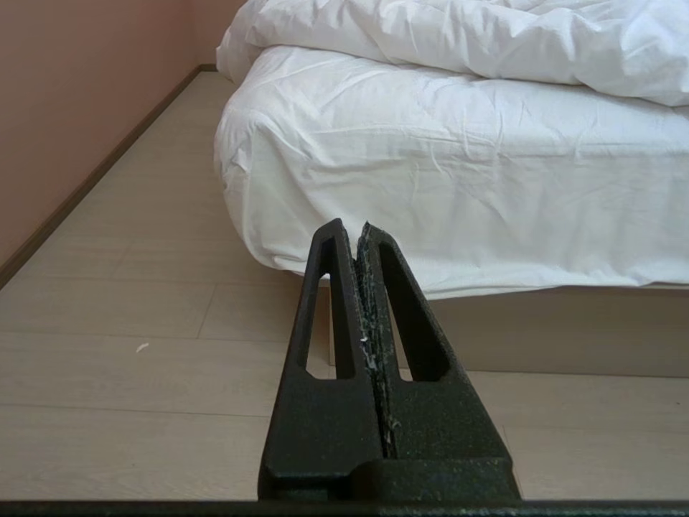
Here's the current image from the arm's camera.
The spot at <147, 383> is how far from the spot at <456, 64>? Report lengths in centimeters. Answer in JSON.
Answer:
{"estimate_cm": 83.3}
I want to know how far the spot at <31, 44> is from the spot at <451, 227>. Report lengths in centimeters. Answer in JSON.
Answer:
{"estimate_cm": 129.0}
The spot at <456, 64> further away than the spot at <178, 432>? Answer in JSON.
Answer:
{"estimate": false}
